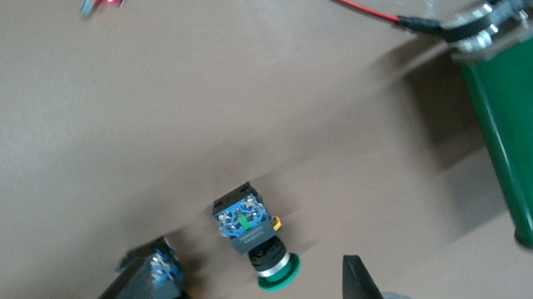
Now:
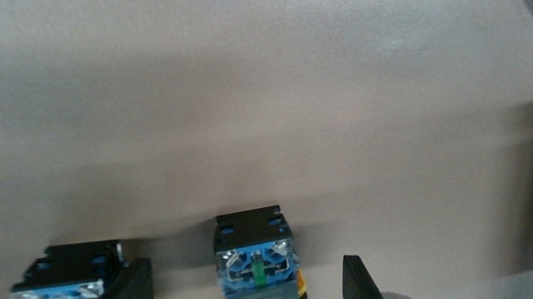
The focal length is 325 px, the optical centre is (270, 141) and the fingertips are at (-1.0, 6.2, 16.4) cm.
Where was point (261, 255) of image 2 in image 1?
[239, 210]
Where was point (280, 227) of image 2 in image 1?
[247, 190]
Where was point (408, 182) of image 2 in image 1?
[327, 137]
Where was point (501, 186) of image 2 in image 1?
[397, 115]
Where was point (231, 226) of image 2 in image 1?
[221, 202]
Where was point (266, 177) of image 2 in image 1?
[233, 166]
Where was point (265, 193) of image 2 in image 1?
[236, 176]
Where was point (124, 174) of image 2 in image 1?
[153, 193]
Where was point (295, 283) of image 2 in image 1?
[268, 221]
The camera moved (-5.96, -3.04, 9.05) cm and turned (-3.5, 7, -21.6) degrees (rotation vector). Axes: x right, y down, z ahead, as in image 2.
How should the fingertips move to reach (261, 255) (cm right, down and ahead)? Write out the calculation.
Match in image 1: (239, 210)
Lens distortion: small
With the camera's turn undone = (239, 210) rotated by (3.5, -7, 21.6) degrees = (180, 167)
Shift in y = 167 - 255 = -88 px
Pixels from centre = 167 - 141 = 26 px
Depth = (focal length × move down - pixels from centre × move ahead) / shift = (325 × (-3.04) - 26 × 9.05) / (-88) = (-988 - 235.3) / (-88) = -1223.3 / (-88) = 13.9 cm
Right of the camera = (x - centre x) × depth / focal length = (261 - 270) × 13.9 / 325 = -0.4 cm
Down from the camera = (y - centre y) × depth / focal length = (255 - 141) × 13.9 / 325 = 4.9 cm
Offset = (right, down, depth) - fingertips = (-0.4, 4.9, 13.9) - (-1.0, 6.2, 16.4) = (0.6, -1.3, -2.5) cm
Between the fingers? maybe
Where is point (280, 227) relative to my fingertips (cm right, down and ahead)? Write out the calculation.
Match in image 1: (247, 190)
Lens distortion: small
With the camera's turn undone = (247, 190) rotated by (3.5, -7, 21.6) degrees = (195, 152)
Shift in x = 195 - 280 = -85 px
Pixels from centre = 195 - 270 = -75 px
Depth = (focal length × move right - pixels from centre × move ahead) / shift = (325 × (-5.96) - (-75) × 9.05) / (-85) = (-1937 - (-678.75)) / (-85) = -1258.25 / (-85) = 14.8 cm
Right of the camera = (x - centre x) × depth / focal length = (280 - 270) × 14.8 / 325 = 0.5 cm
Down from the camera = (y - centre y) × depth / focal length = (227 - 141) × 14.8 / 325 = 3.9 cm
Offset = (right, down, depth) - fingertips = (0.5, 3.9, 14.8) - (-1.0, 6.2, 16.4) = (1.5, -2.3, -1.6) cm
Between the fingers? no
